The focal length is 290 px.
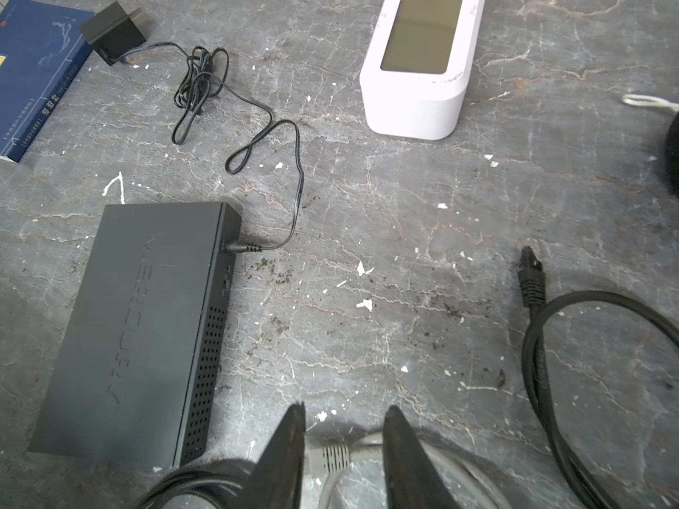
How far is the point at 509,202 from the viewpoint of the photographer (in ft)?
0.676

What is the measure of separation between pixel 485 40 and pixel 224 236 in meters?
0.275

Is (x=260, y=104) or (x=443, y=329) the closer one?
(x=443, y=329)

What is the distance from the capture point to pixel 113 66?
319 mm

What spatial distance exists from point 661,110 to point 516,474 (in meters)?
0.264

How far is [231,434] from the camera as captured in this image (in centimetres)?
18.8

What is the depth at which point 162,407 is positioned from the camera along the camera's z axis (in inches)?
6.90

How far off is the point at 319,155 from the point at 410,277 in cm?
12.2

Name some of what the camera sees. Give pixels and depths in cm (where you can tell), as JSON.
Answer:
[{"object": "thin power lead", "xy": [299, 194], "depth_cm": 23.4}, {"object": "grey cable", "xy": [332, 456]}]

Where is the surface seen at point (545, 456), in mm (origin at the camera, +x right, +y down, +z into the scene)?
(117, 107, 159)

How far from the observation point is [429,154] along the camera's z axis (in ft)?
0.745

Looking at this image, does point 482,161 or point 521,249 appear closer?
point 521,249

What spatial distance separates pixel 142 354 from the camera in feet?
0.614

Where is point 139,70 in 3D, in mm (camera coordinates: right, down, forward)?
(-213, -186, 310)

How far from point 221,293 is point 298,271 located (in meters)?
0.056

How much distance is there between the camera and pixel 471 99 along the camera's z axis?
9.32 inches

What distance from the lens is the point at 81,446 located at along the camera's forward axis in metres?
0.176
